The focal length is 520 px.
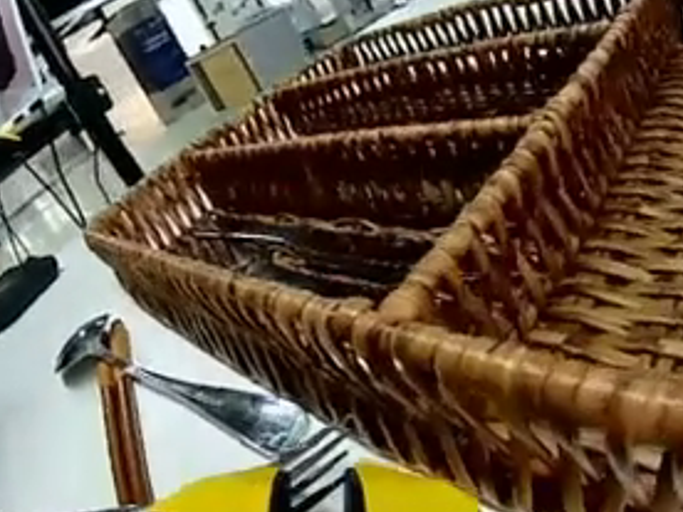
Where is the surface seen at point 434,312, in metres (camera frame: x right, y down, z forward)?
(0.018, 0.011, 0.101)

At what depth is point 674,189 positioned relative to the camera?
5.64 inches

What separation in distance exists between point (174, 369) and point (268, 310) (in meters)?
0.118

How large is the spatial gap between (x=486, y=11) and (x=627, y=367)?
0.838ft

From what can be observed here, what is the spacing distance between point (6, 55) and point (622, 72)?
2.298ft

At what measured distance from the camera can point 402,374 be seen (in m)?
0.088

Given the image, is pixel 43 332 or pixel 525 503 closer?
pixel 525 503

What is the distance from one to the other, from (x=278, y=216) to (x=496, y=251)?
17.4cm

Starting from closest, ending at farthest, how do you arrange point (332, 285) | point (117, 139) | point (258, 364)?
point (258, 364)
point (332, 285)
point (117, 139)

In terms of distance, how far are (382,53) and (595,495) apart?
13.94 inches

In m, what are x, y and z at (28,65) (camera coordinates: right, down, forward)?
(-0.353, -0.216, 0.487)

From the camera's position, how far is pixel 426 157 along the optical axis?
0.174 m

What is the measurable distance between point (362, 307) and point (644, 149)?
136 mm

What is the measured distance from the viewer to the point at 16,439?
0.219 meters

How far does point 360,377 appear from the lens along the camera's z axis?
103mm

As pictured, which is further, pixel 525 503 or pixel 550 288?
pixel 550 288

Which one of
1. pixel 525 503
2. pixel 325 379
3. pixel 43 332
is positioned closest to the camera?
pixel 525 503

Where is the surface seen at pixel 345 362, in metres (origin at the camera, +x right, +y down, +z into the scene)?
(0.001, 0.021, 0.103)

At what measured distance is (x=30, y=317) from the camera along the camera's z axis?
37.3 cm

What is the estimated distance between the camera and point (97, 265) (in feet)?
1.293

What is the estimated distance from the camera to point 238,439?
159 mm

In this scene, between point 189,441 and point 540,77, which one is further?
point 540,77

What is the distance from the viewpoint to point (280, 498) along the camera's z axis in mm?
99
